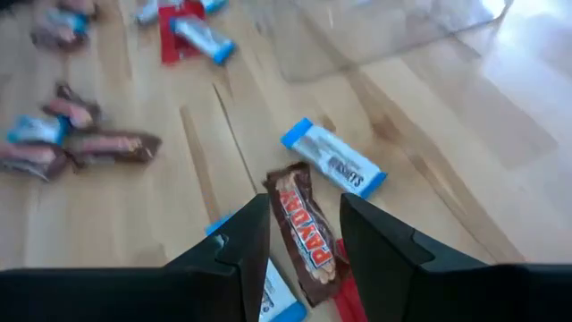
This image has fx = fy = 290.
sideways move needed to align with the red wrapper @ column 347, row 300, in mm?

31 millimetres to the right.

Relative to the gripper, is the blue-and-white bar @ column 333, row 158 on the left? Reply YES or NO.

NO.

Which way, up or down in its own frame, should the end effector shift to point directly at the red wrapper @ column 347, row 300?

Down.

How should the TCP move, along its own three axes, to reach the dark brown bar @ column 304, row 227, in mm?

4 millimetres to the right, 64 millimetres down, 84 millimetres forward.

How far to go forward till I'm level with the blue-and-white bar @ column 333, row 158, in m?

About 0.120 metres.

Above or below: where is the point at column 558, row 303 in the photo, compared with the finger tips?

Below.

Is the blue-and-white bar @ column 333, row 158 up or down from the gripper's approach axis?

Down.

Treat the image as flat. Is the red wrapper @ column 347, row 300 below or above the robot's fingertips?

Below.

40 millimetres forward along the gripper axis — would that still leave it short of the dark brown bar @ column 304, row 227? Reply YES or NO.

YES.

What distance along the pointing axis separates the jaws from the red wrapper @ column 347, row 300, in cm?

About 5.1 centimetres.

